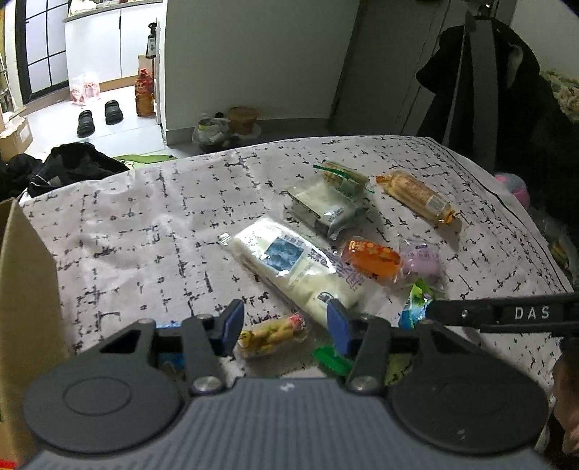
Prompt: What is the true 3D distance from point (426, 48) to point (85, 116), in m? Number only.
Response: 1.767

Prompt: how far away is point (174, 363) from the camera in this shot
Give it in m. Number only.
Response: 0.152

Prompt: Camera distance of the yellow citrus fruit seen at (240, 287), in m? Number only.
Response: Not in frame

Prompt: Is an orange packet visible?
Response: Yes

